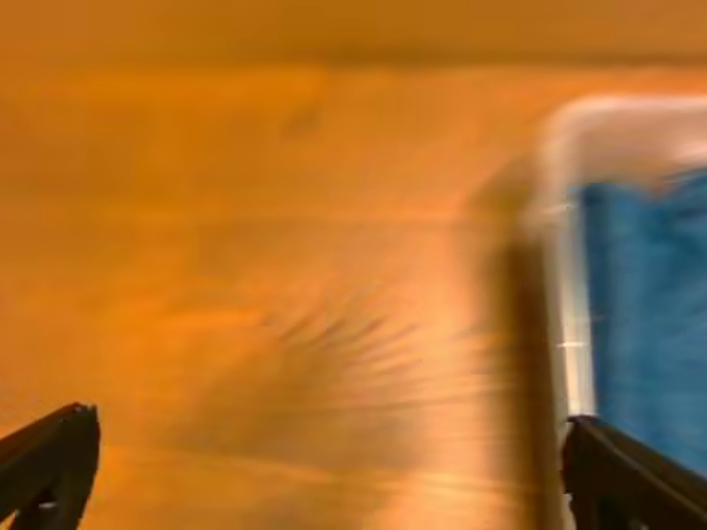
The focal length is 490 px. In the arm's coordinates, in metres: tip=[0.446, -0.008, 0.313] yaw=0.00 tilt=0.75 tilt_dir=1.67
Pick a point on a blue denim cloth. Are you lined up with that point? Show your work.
Blue denim cloth: at (697, 247)
Going straight down, the gripper lands at: (360, 412)
Offset right in the picture ≈ 0.209 m
Offset up in the picture ≈ 0.099 m
Picture right, in the arm's axes = (cos(yaw), sin(yaw)) = (cos(0.00), sin(0.00)) = (1.000, 0.000)
Picture up, in the arm's axes = (-sin(yaw), cos(yaw)) = (0.000, 1.000)
Move = offset right × picture right + offset up × picture up = 0.209 × (1.000, 0.000) + 0.099 × (0.000, 1.000) = (0.209, 0.099) m
New position = tip + move = (0.446, -0.008) + (0.209, 0.099) = (0.655, 0.091) m
Length of the move = √(0.209² + 0.099²) = 0.231 m
Lined up (within 0.02 m)? 0.231 ≥ 0.02, so no
